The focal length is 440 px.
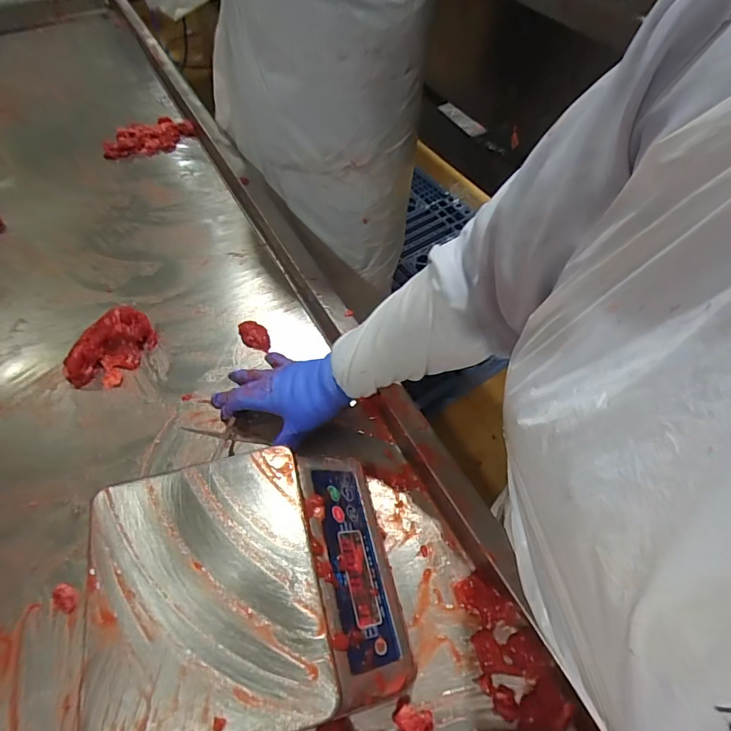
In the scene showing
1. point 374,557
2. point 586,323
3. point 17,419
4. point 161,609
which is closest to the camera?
point 586,323

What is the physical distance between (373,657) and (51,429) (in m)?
0.49

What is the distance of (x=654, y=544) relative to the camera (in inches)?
7.22

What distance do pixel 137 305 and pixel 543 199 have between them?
619 millimetres

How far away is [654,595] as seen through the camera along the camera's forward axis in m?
0.18

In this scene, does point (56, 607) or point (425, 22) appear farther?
point (425, 22)

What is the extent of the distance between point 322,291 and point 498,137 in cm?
84.1

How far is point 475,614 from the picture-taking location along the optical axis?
46.5 cm

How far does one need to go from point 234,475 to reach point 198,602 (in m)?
0.11

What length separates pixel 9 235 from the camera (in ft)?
2.66

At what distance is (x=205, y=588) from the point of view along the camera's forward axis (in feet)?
1.22

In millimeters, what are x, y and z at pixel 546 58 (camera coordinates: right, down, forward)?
(415, -701, 1015)

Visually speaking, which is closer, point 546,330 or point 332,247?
point 546,330

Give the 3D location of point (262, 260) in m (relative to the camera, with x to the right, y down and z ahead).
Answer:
(-0.175, -0.178, 0.750)

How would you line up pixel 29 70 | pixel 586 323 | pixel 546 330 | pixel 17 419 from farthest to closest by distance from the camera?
pixel 29 70, pixel 17 419, pixel 546 330, pixel 586 323

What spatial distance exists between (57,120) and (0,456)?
75.4cm

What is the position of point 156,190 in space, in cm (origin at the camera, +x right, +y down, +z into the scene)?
(-39.6, -33.1, 83.9)

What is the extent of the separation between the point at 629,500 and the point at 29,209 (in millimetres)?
1063

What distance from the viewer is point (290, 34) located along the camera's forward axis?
24.60 inches

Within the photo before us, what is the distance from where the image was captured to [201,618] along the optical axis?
0.36 m

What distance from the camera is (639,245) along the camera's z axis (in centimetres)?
20.7

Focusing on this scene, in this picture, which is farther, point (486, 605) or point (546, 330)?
point (486, 605)

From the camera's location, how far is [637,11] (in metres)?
0.49
